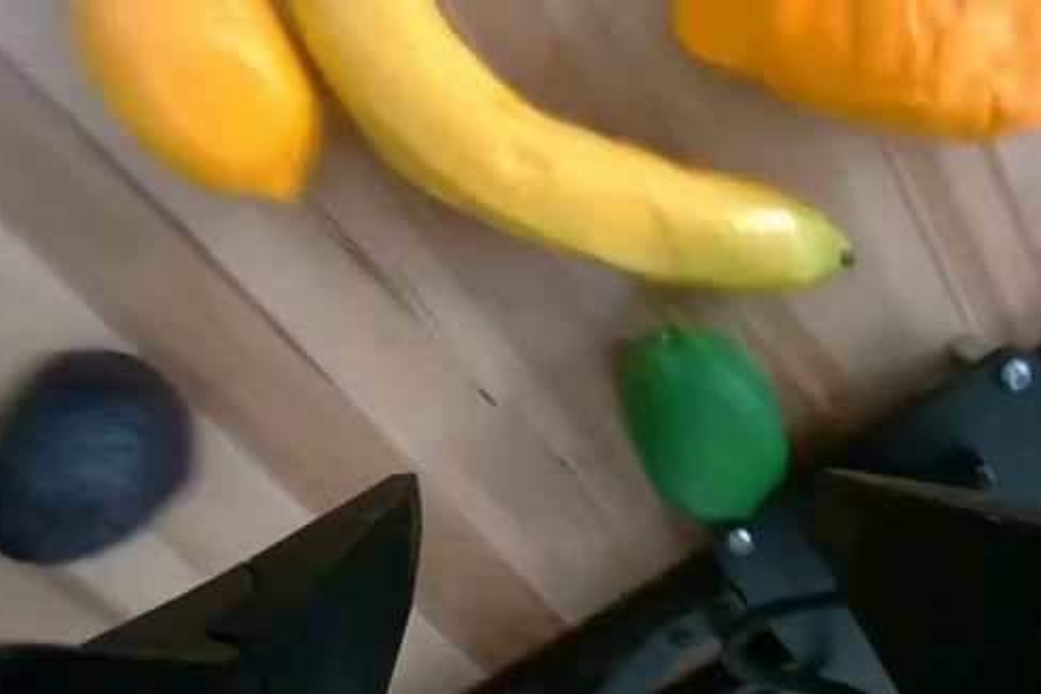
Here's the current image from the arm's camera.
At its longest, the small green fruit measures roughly 0.07m.
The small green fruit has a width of 0.04m.
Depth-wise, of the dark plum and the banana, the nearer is the banana.
